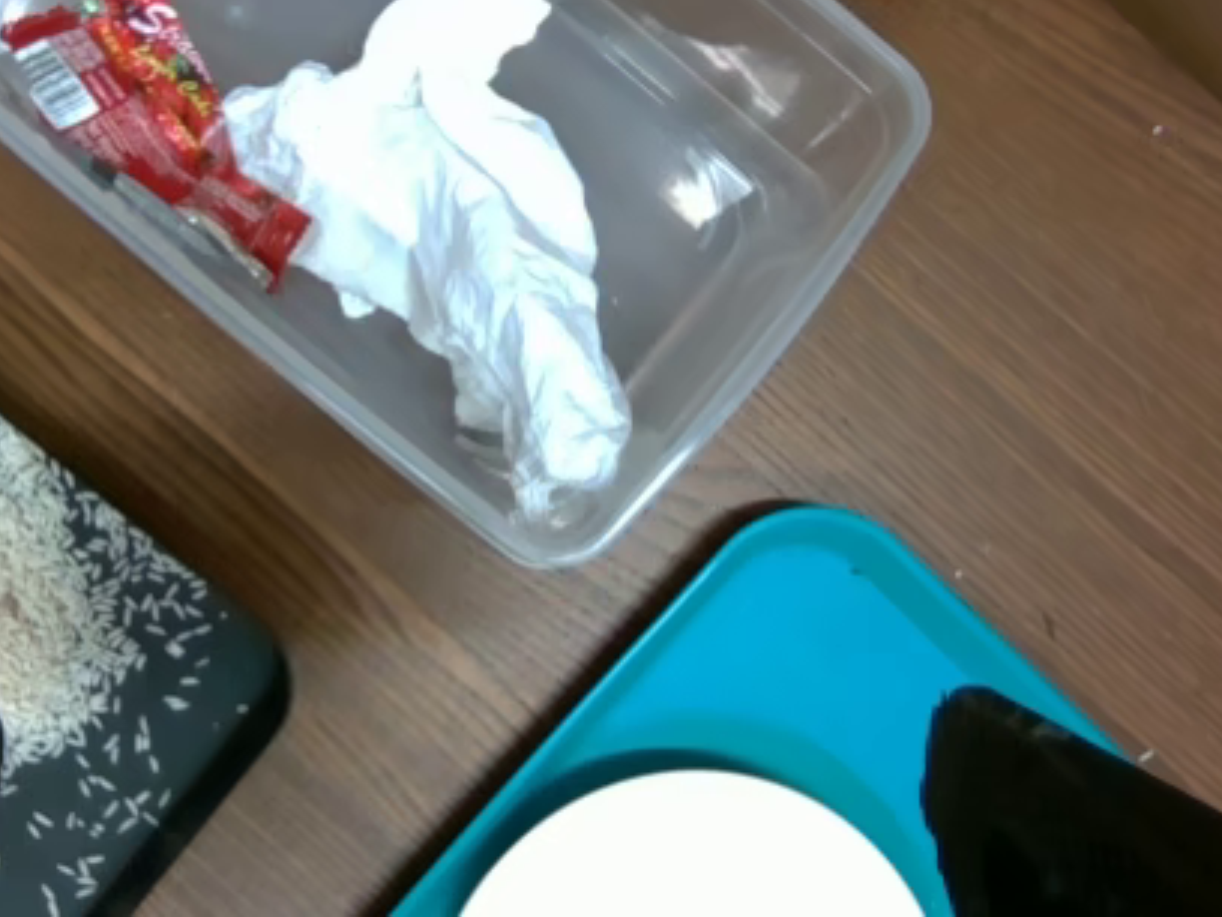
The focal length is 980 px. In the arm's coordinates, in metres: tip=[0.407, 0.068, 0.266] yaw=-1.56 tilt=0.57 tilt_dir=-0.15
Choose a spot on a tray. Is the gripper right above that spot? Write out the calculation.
Tray: at (786, 678)
Going straight down, the gripper lands at: (389, 550)
Gap right in the image ≈ 0.151 m
Gap up in the image ≈ -0.048 m
Image right, in the arm's axes = (cos(yaw), sin(yaw)) = (cos(-1.56), sin(-1.56)) = (0.011, -1.000)
Image up, in the arm's axes = (-sin(yaw), cos(yaw)) = (1.000, 0.011)
Move = gap right * image right + gap up * image up = 0.151 * (0.011, -1.000) + (-0.048) * (1.000, 0.011) = (-0.046, -0.152) m
Goal = tip + move = (0.407, 0.068) + (-0.046, -0.152) = (0.361, -0.084) m
Length of the move = sqrt((-0.046)^2 + (-0.152)^2) = 0.159 m
Lined up (within 0.02 m)? 0.159 >= 0.02, so no
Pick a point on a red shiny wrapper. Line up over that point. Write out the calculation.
Red shiny wrapper: at (109, 61)
Going straight down, the gripper lands at: (389, 550)
Gap right in the image ≈ -0.103 m
Gap up in the image ≈ 0.171 m
Image right, in the arm's axes = (cos(yaw), sin(yaw)) = (cos(-1.56), sin(-1.56)) = (0.011, -1.000)
Image up, in the arm's axes = (-sin(yaw), cos(yaw)) = (1.000, 0.011)
Move = gap right * image right + gap up * image up = -0.103 * (0.011, -1.000) + 0.171 * (1.000, 0.011) = (0.170, 0.105) m
Goal = tip + move = (0.407, 0.068) + (0.170, 0.105) = (0.577, 0.173) m
Length of the move = sqrt(0.170^2 + 0.105^2) = 0.200 m
Already lined up (within 0.02 m)? 0.200 >= 0.02, so no
